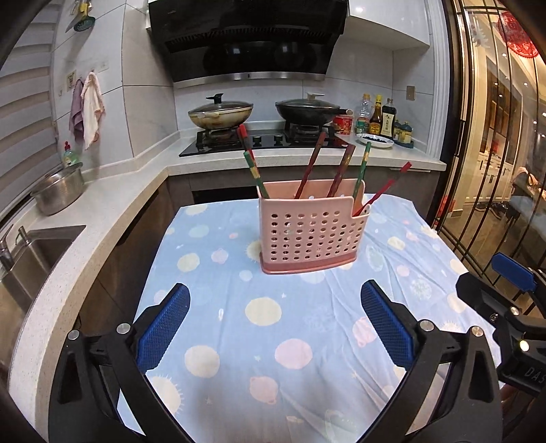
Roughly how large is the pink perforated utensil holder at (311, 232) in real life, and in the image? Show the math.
Real size ≈ 15.7 cm
Edges: (313, 180), (316, 270)
Size in the image = √((316 − 313)² + (270 − 180)²) = 90 px
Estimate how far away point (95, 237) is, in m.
0.34
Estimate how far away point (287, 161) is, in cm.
73.9
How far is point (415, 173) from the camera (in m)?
0.82
